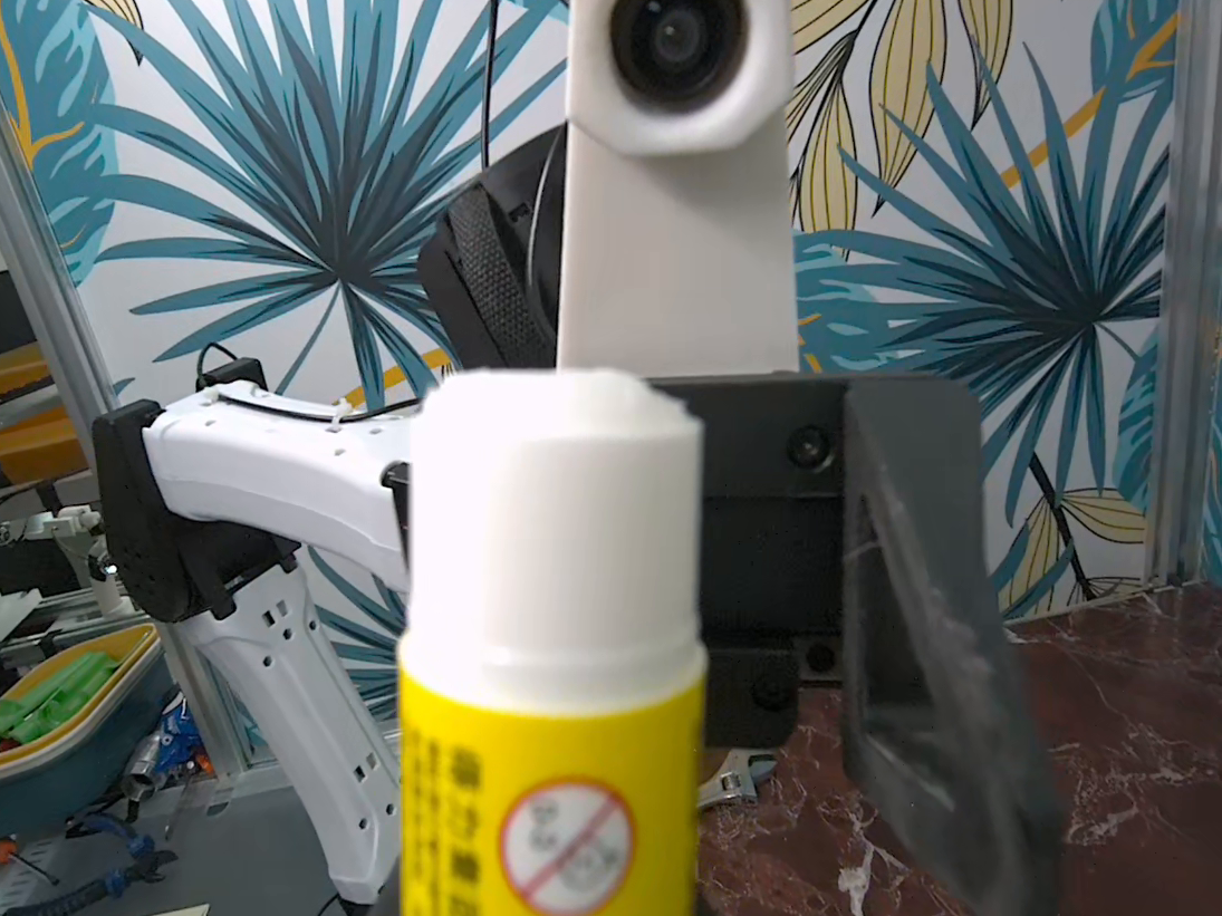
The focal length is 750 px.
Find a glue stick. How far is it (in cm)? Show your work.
Position in the image: (548, 656)
Edges: (403, 749), (698, 749)
Apparent span = 698 − 403 = 295 px
Physical span ≈ 2.0 cm
Depth = focal length × physical span / apparent span = 750 × 2.0 / 295 = 5.1 cm
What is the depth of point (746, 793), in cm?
64.3
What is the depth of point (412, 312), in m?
0.689
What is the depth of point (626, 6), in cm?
12.2
